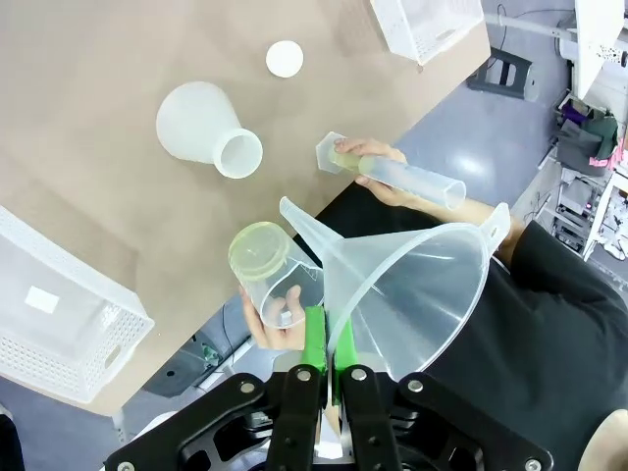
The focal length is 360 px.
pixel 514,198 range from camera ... 3517 millimetres
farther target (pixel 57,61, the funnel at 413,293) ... pixel 57,61
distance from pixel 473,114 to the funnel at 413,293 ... 2560 millimetres
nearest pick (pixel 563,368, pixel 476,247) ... pixel 476,247
